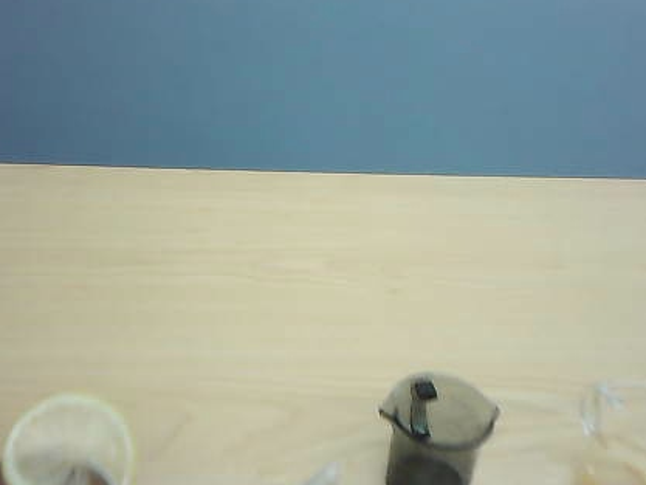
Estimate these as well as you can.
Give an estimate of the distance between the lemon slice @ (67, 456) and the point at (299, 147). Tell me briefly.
About 146.6 centimeters, straight-line.
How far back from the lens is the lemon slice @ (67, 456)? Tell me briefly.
Approximately 30.4 centimeters.
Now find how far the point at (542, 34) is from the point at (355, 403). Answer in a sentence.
It's about 147.2 centimeters.
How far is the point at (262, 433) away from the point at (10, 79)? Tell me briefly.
131.9 centimeters
